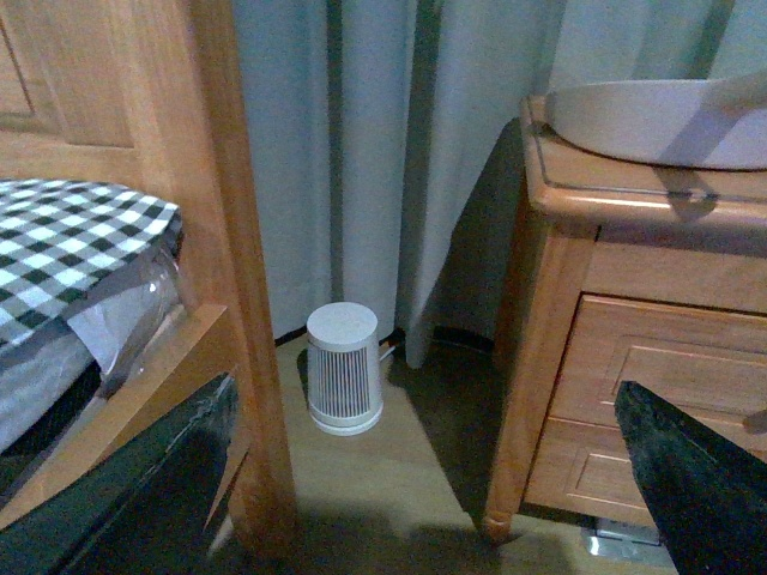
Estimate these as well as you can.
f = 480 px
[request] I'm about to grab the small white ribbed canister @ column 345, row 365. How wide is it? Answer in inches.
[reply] Approximately 4.7 in.
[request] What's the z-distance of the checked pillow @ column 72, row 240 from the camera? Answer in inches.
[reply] Approximately 11.6 in.
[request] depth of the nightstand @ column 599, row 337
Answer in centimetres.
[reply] Approximately 42.1 cm.
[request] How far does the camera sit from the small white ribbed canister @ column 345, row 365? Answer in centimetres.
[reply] Approximately 74.7 cm.
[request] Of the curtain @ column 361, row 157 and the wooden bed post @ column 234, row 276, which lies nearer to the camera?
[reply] The wooden bed post.
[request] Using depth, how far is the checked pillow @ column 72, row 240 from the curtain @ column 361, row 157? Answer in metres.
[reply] Approximately 0.497 m.
